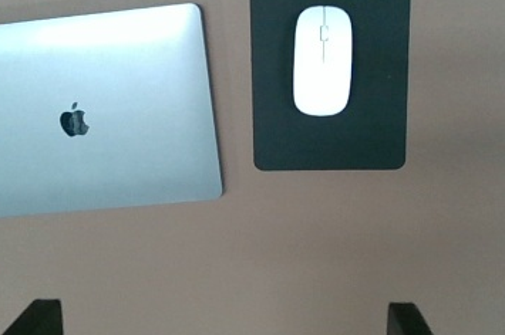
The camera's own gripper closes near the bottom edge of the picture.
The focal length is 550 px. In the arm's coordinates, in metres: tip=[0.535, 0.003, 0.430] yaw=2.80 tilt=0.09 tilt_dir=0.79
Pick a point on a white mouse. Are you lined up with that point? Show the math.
White mouse: at (322, 58)
Spot straight below the gripper: (265, 111)
Offset right in the picture ~ 0.060 m
Offset up in the picture ~ 0.056 m
Picture right, in the arm's axes = (cos(yaw), sin(yaw)) = (cos(2.80), sin(2.80)) = (-0.942, 0.335)
Picture up, in the arm's axes = (-sin(yaw), cos(yaw)) = (-0.335, -0.942)
Move = offset right * picture right + offset up * picture up = 0.060 * (-0.942, 0.335) + 0.056 * (-0.335, -0.942) = (-0.075, -0.033) m
Goal = tip + move = (0.535, 0.003) + (-0.075, -0.033) = (0.460, -0.030) m
Distance to move = sqrt((-0.075)**2 + (-0.033)**2) = 0.082 m
Lined up (within 0.02 m)? 0.082 >= 0.02, so no
